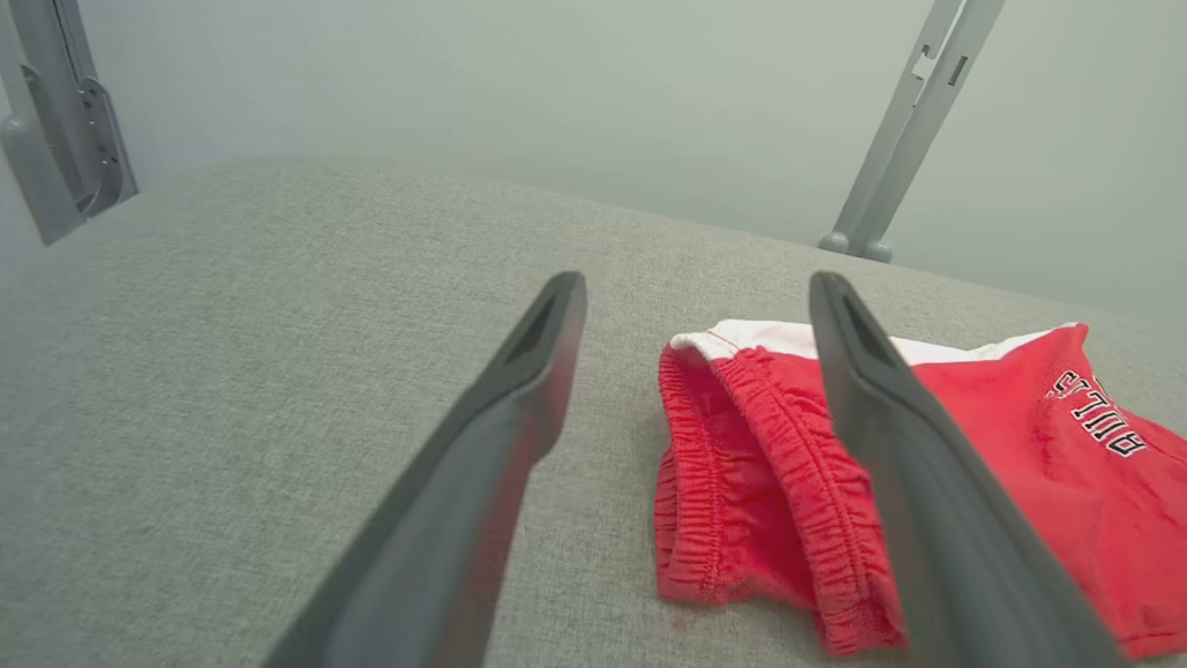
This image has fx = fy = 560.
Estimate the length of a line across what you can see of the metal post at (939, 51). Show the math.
Actual size ~ 7.3 cm
Edge pixels: (917, 41), (972, 66)
Size in the image = sqrt((972 - 917)**2 + (66 - 41)**2) = 60 px
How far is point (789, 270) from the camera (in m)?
0.420
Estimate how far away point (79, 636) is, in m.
0.156
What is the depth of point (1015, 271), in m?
0.806
